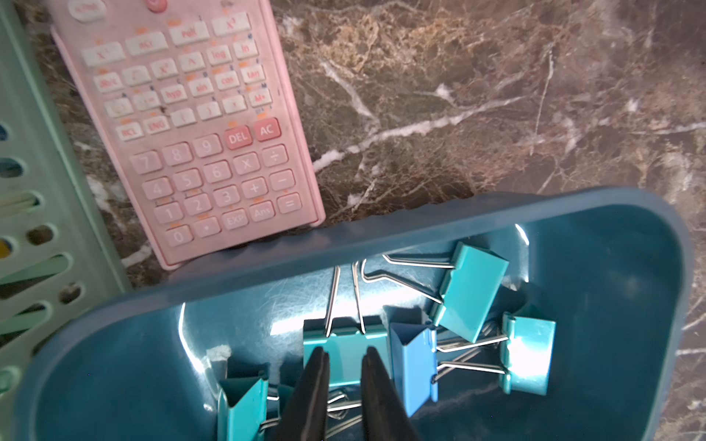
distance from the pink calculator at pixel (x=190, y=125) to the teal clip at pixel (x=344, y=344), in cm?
13.3

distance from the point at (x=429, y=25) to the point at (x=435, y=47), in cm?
1.0

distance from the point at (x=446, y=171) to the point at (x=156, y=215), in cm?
14.5

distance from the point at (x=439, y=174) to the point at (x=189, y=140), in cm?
12.4

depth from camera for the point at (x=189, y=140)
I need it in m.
0.104

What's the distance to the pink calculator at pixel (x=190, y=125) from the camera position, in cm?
10.2

